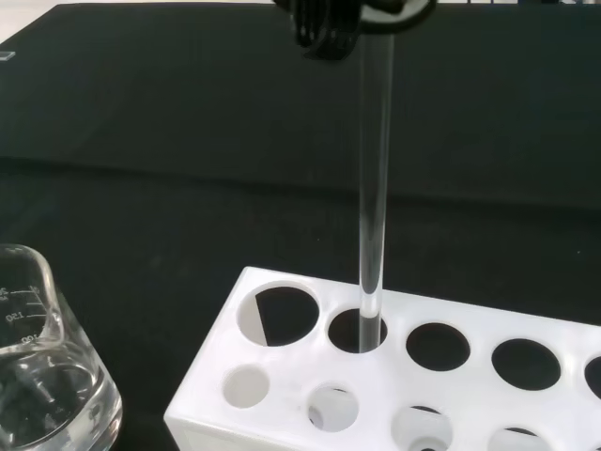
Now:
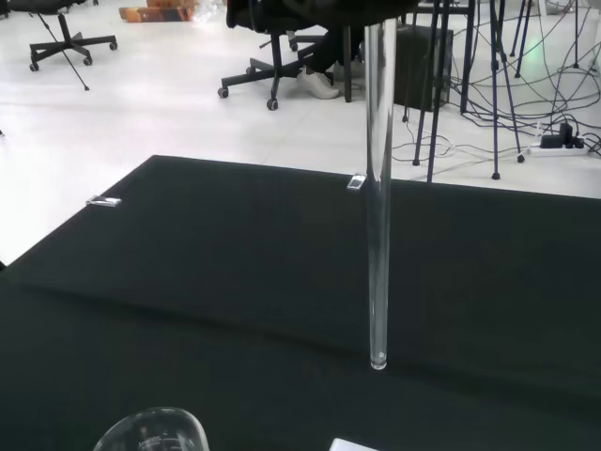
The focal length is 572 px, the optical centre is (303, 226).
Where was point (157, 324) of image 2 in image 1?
[49, 179]
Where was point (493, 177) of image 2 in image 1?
hidden
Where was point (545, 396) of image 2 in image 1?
[536, 216]
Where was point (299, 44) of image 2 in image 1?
out of view
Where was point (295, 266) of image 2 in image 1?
[226, 103]
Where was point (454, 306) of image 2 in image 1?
[421, 129]
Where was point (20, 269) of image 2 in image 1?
out of view
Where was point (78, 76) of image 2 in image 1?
out of view
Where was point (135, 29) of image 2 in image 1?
out of view
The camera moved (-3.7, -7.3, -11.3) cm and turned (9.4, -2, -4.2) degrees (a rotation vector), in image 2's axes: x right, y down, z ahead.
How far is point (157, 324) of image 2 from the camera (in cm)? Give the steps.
Same point in image 1: (49, 179)
Lens distortion: small
Without the rotation = (49, 179) rotated by (-9.4, 2, 4.2) degrees = (74, 256)
Shift in x = 74 - 157 = -83 px
Pixels from centre = 74 - 303 = -229 px
Depth = (focal length · move right - pixels from centre · move ahead) / shift = (572 · (-3.7) - (-229) · (-11.3)) / (-83) = (-2116.4 - 2587.7) / (-83) = -4704.1 / (-83) = 56.7 cm
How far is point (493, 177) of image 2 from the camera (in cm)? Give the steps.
Same point in image 1: hidden, so can't triangulate
Depth by eye ≈ 237.4 cm
